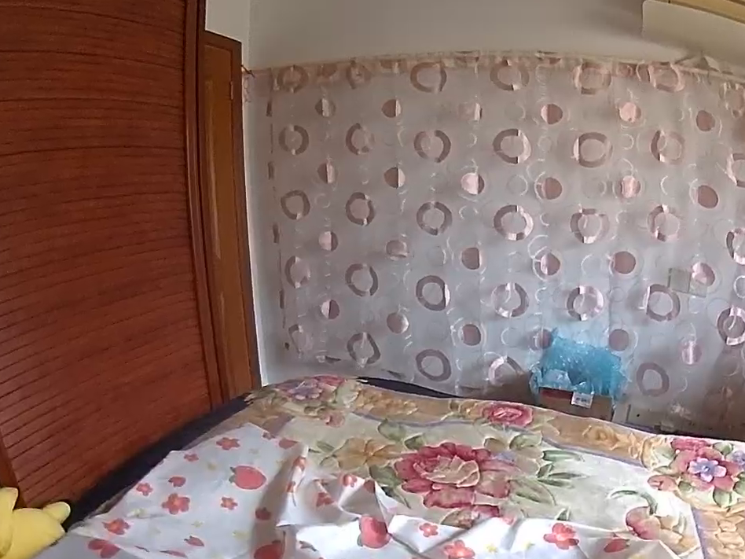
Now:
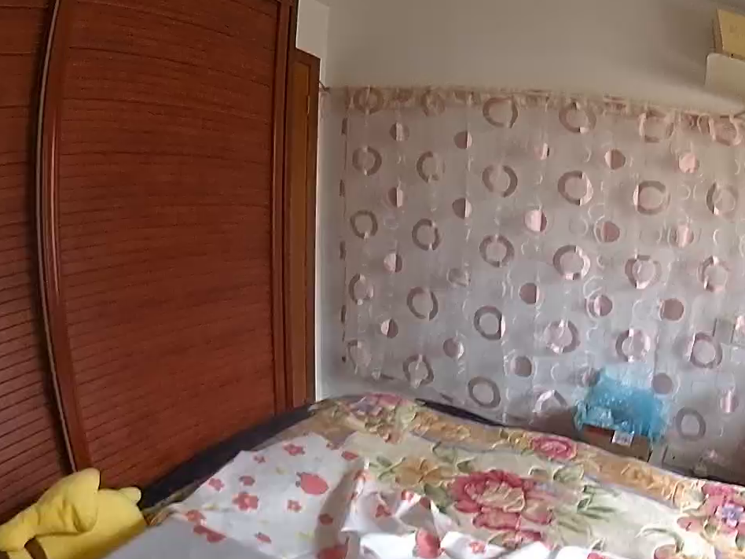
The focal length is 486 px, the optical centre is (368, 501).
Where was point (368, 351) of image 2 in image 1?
[310, 334]
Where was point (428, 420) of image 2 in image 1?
[372, 397]
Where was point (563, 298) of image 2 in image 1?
[508, 260]
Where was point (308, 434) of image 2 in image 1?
[243, 425]
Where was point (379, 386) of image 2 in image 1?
[324, 369]
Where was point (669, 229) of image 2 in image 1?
[613, 181]
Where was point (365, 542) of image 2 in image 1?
[301, 537]
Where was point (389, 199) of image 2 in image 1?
[319, 176]
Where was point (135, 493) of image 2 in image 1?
[63, 508]
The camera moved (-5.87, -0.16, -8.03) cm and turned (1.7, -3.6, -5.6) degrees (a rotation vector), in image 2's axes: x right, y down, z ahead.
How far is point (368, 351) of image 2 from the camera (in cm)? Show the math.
In image 1: (310, 334)
Lens distortion: too large to triangulate
Estimated depth ~ 230.4 cm
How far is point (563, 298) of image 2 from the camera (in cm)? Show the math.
In image 1: (508, 260)
Lens distortion: too large to triangulate
Estimated depth ~ 176.1 cm
